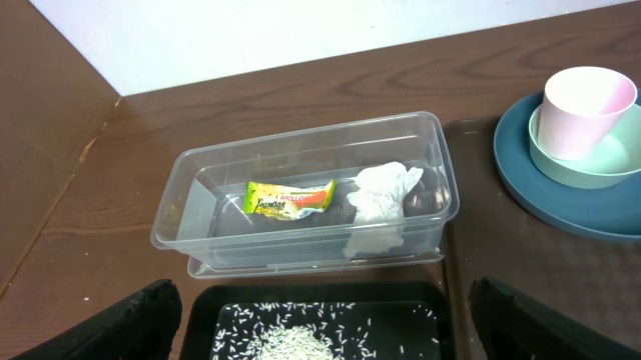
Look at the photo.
To push the pink cup off the farther of the photo's left and right edges, which side of it do I poke, left or right?
right
After spinning the image a half circle, would the mint-green bowl near [608, 154] lie right or left of centre?
left
Between the dark blue plate near [597, 214] and the image centre, which has the smaller pixel x-coordinate, the centre or the object?
the centre
